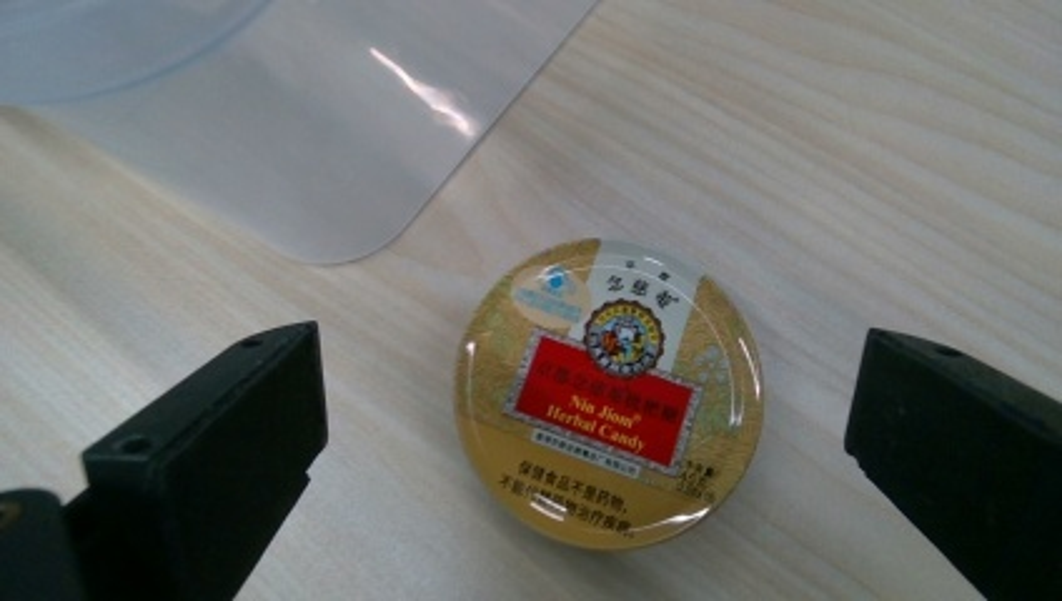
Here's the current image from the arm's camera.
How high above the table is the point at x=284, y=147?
approximately 0.000 metres
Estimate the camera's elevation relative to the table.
approximately 0.148 metres
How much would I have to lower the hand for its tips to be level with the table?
approximately 0.036 metres
